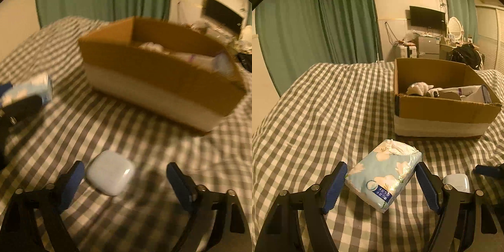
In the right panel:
How far back from the lens is the checked bed @ x=318, y=116 in mm? Use a full sentence.
Seen from the camera, the checked bed @ x=318, y=116 lies at a depth of 202 millimetres.
farther from camera: the light blue floral tissue pack @ x=383, y=175 or the cardboard box @ x=444, y=112? Use a full sentence.
Comparing how far the light blue floral tissue pack @ x=383, y=175 and the cardboard box @ x=444, y=112 are from the camera, the farther is the cardboard box.
Estimate the camera's range to pixel x=362, y=60. [mm] Use a full sentence.
The z-distance from the camera to pixel x=362, y=60 is 1964 millimetres.
